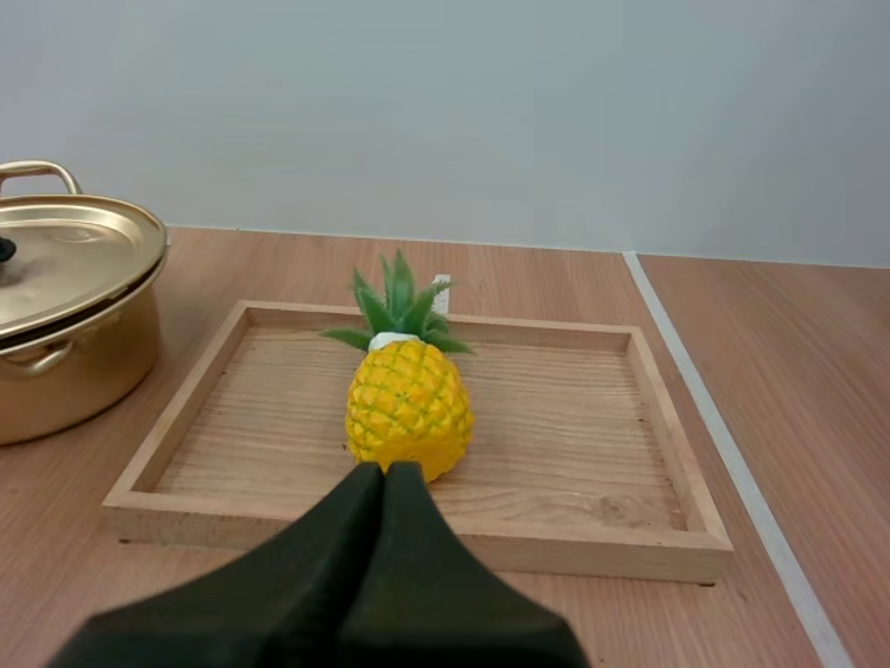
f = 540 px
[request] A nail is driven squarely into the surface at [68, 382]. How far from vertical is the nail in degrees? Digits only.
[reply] 75
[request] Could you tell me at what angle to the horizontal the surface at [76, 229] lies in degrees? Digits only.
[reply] 5
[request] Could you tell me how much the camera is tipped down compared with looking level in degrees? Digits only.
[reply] 36
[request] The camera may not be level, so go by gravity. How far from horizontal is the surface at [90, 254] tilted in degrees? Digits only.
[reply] 8
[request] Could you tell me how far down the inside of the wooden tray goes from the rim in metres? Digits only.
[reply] 0.016
